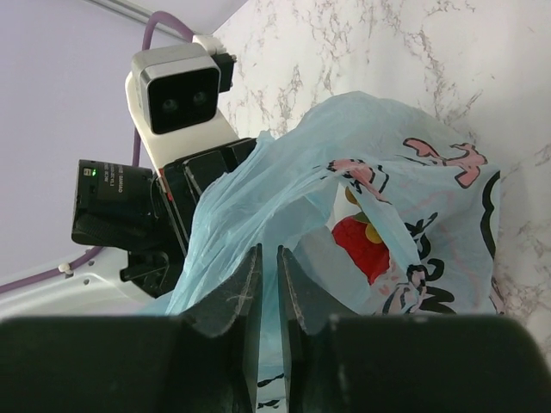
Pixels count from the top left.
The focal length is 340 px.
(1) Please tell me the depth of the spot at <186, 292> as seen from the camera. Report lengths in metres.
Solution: approx. 0.139m
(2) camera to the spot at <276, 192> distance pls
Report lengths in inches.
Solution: approx. 6.1in
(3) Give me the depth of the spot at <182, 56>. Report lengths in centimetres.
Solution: approx. 17.8cm
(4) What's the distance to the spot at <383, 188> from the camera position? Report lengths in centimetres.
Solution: approx. 17.1cm
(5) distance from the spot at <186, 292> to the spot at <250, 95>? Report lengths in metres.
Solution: approx. 0.596m
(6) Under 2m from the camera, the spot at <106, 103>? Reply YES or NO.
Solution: YES
